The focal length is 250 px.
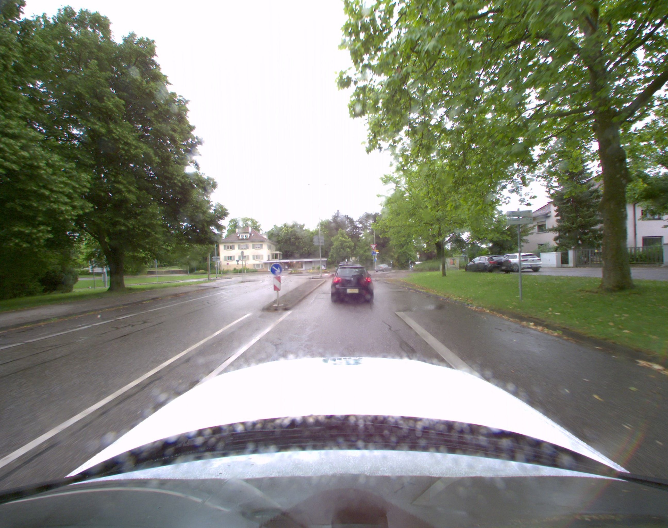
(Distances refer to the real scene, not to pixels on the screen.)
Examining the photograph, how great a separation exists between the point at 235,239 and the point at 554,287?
74.1 m

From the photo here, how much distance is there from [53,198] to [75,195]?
3.29 feet

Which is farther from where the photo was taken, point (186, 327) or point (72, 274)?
point (72, 274)

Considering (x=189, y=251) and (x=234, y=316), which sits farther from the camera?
(x=189, y=251)

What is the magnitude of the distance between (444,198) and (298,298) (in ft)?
22.1

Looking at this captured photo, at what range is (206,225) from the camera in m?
19.5

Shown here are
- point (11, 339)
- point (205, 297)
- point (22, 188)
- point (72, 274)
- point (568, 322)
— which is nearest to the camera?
point (568, 322)

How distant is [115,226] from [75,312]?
6108 millimetres

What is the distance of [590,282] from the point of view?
364 inches

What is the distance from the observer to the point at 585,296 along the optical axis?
742 cm

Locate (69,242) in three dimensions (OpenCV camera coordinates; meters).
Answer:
(-14.56, -1.05, 13.52)

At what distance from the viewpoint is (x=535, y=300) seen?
7712 millimetres

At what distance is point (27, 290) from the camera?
805 inches

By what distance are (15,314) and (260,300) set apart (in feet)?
30.2

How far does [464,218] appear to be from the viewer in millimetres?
16026

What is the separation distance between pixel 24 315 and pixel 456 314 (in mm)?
15411

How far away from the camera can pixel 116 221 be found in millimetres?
14716

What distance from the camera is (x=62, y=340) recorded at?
5.83 metres

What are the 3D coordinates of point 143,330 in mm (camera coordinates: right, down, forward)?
(-4926, 1697, 6299)

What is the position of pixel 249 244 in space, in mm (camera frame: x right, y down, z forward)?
(-25919, -5092, 72963)

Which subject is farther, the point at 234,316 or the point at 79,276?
the point at 79,276

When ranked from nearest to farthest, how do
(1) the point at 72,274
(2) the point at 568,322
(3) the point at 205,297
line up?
(2) the point at 568,322
(3) the point at 205,297
(1) the point at 72,274

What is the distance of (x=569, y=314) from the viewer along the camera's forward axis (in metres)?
6.08
